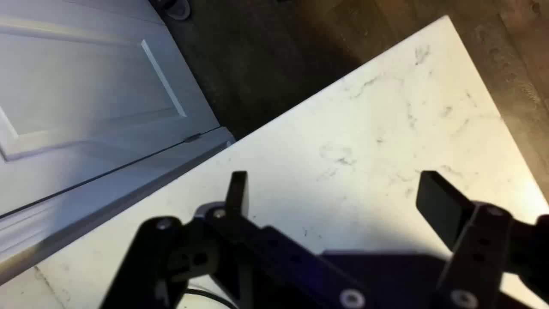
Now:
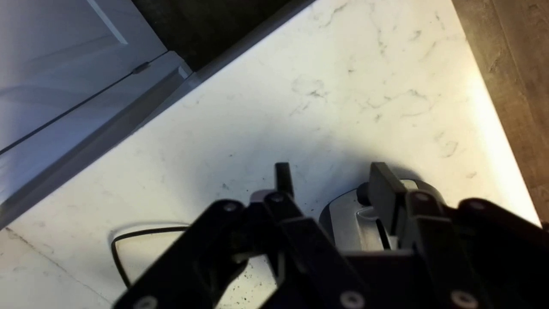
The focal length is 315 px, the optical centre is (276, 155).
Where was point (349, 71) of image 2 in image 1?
[378, 141]
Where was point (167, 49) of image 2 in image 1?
[220, 125]
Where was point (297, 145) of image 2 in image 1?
[322, 213]
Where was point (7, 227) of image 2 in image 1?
[36, 266]
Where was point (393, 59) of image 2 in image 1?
[424, 133]
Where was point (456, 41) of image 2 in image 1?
[490, 119]
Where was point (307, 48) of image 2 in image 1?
[337, 117]
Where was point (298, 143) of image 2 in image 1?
[323, 210]
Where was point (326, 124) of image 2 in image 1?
[353, 193]
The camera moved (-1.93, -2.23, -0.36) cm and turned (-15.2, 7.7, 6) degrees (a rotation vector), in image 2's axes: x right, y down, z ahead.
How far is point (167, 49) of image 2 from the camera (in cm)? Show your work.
In image 1: (220, 125)
Lens distortion: small
Without the rotation = (220, 125) rotated by (15.2, -7.7, -6) degrees = (162, 43)
Shift in y = 43 - 49 = -6 px, too small to triangulate
Depth by eye ≈ 120.4 cm
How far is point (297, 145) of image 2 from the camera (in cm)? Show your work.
In image 1: (322, 213)
Lens distortion: small
Without the rotation = (322, 213) rotated by (15.2, -7.7, -6) degrees = (280, 126)
Shift in y = 126 - 145 = -19 px
Pixels from centre = 126 - 155 = -29 px
Depth = (focal length × move down - pixels from centre × move ahead) / shift = (315 × (-2.23) - (-29) × (-0.36)) / (-19) = (-702.45 - 10.44) / (-19) = -712.89 / (-19) = 37.5 cm
